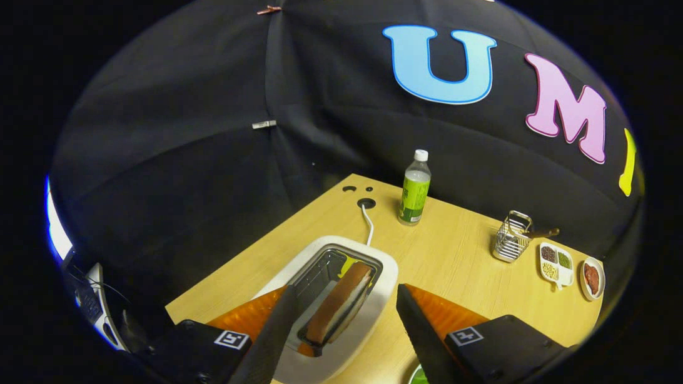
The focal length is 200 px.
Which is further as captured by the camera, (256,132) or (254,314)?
(256,132)

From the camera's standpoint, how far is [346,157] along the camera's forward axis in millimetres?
779

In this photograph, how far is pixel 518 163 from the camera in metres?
0.43

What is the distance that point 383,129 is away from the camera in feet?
2.10

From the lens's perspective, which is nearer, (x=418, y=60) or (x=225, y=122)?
(x=418, y=60)

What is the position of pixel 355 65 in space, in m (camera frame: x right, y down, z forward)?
(0.041, -0.484, 0.559)

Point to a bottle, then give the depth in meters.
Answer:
(414, 191), 0.459 meters

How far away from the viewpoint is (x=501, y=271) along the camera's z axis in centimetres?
32.9

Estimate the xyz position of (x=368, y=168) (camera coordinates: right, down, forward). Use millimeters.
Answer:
(98, -101, 754)

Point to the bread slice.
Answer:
[338,303]

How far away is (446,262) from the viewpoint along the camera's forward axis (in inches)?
15.09

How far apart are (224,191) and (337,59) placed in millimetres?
659

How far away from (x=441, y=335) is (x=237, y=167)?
0.76 meters

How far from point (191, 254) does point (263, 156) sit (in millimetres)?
510

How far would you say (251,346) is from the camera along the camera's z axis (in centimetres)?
5.7

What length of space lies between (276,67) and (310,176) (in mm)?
560

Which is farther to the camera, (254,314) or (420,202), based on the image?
(420,202)

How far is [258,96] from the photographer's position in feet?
2.12

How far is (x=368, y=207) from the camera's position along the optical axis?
23.60 inches
